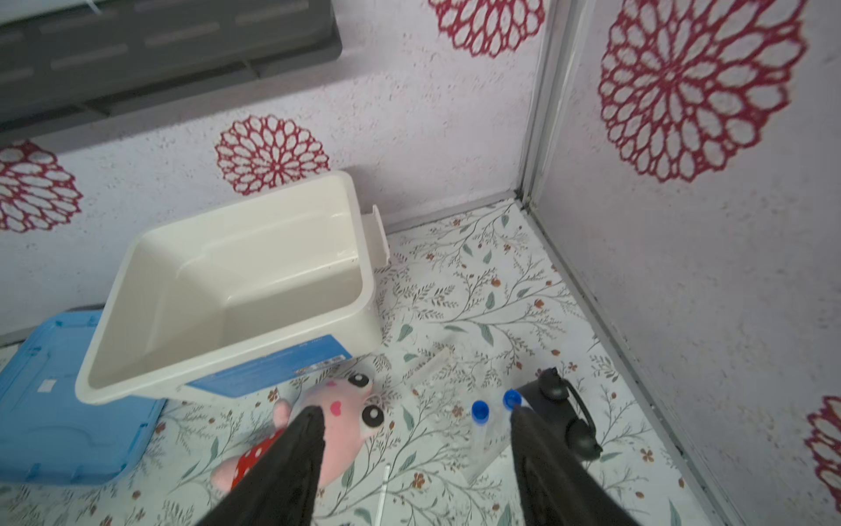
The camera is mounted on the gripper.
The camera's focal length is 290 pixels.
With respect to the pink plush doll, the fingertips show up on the right side of the frame.
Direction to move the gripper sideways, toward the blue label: left.
